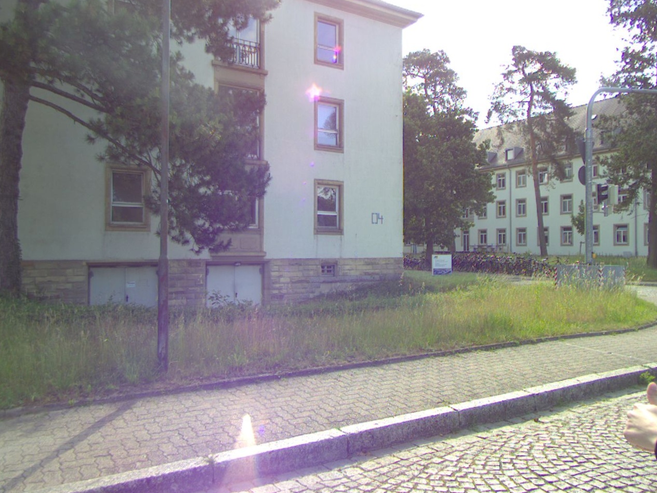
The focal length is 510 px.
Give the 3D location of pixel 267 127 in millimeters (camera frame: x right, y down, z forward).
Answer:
(-2474, -4596, 20389)

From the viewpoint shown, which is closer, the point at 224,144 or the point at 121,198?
the point at 224,144

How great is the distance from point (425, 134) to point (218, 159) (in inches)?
1361

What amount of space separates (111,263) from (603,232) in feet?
178

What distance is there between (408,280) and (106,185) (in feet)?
41.5

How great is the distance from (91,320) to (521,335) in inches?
267

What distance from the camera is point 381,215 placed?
77.8ft

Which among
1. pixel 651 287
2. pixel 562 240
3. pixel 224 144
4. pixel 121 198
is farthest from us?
pixel 562 240

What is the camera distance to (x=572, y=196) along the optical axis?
197 ft

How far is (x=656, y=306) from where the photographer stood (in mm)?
13284

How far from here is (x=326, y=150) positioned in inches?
866

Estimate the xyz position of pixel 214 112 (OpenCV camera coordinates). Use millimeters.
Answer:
(-2297, -2585, 10103)

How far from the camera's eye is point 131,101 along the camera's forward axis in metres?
7.84

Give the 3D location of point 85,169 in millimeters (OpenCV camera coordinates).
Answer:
(-8176, -2478, 16625)

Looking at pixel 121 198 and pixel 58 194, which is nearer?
pixel 58 194

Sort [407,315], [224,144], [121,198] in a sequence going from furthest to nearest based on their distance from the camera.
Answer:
[121,198] > [224,144] > [407,315]

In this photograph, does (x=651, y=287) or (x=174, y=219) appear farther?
(x=651, y=287)

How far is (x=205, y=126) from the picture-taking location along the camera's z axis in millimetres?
8564

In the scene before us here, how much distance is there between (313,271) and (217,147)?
12.0m

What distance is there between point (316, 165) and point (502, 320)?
564 inches

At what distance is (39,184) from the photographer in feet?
51.9

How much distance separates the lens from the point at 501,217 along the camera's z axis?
2668 inches

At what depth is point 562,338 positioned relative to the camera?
319 inches
